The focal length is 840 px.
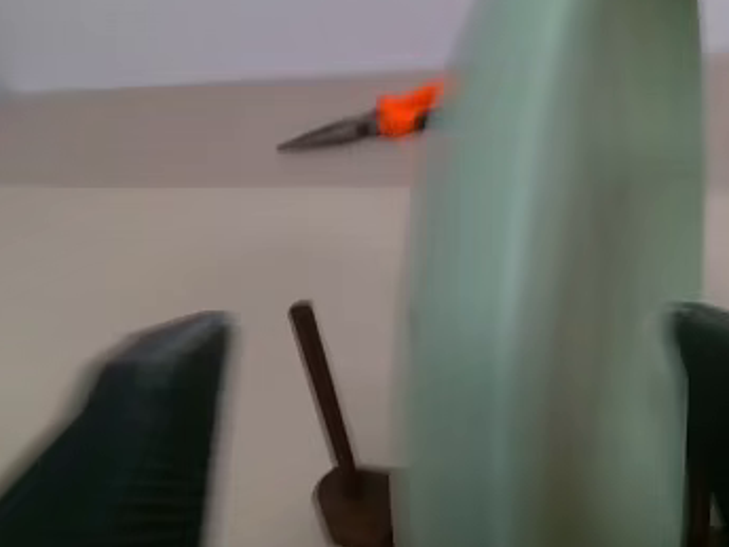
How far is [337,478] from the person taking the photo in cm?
24.8

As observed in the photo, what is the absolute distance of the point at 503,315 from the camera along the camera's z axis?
8.9cm

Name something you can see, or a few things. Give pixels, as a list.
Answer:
- green plate (556, 355)

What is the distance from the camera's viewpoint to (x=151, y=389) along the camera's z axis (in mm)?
76

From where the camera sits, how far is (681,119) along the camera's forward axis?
0.21 m

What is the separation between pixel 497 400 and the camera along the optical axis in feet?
0.28

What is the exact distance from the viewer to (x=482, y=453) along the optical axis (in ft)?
0.28

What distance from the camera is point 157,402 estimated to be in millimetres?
74

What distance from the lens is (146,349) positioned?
84 mm
